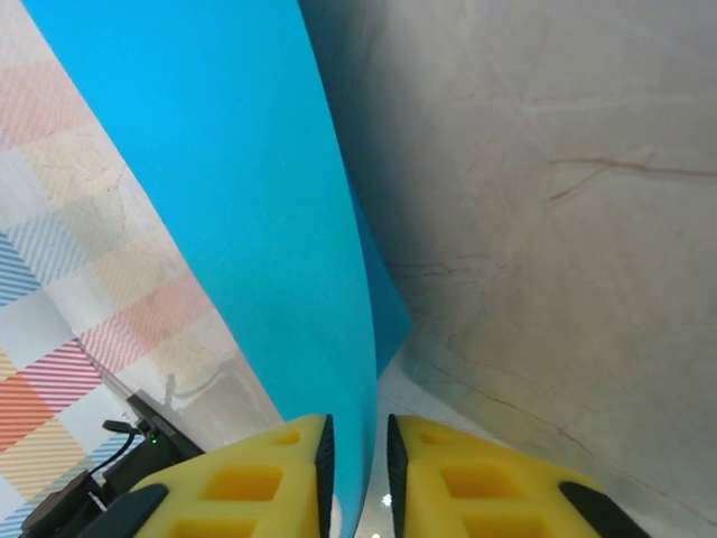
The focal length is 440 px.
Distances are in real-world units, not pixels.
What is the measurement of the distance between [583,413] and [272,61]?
0.079 meters

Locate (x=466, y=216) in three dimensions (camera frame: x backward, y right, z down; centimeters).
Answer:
(-6.9, 1.8, -0.8)

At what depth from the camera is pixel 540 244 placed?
63mm

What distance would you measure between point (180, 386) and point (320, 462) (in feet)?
0.794

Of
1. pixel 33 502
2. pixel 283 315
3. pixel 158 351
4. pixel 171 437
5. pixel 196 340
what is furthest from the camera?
pixel 33 502

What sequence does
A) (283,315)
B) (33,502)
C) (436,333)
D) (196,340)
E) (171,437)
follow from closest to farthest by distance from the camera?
(436,333), (283,315), (196,340), (171,437), (33,502)

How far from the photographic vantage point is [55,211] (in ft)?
0.870

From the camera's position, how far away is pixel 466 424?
0.321ft

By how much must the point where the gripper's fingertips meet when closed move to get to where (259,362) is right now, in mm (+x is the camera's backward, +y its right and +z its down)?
(-64, -35, -2)

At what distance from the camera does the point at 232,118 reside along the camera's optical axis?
90 mm

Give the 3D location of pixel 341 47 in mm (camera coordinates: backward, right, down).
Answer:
(-67, -2, -34)

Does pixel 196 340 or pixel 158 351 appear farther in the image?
pixel 158 351

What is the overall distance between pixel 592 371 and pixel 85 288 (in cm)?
36.0

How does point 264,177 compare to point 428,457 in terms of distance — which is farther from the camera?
point 264,177

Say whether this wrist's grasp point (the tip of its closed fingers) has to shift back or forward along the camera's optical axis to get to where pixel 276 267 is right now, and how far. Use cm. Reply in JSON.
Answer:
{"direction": "forward", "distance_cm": 2.0}

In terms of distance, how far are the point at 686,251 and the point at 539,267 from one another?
0.018 m

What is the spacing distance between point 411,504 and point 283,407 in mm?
104

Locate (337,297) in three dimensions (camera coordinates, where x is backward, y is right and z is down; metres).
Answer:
(-0.101, -0.004, 0.006)

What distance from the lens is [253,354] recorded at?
0.513ft

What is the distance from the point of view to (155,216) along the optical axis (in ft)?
0.517

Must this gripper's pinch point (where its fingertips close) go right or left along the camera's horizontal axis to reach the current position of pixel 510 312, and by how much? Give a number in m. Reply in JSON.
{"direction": "right", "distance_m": 0.024}

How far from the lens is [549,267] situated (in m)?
0.064

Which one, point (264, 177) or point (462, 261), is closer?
point (462, 261)

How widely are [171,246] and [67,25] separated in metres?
0.074

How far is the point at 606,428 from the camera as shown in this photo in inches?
2.83

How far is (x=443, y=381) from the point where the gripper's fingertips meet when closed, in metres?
0.021

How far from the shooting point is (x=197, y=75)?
9.0 cm
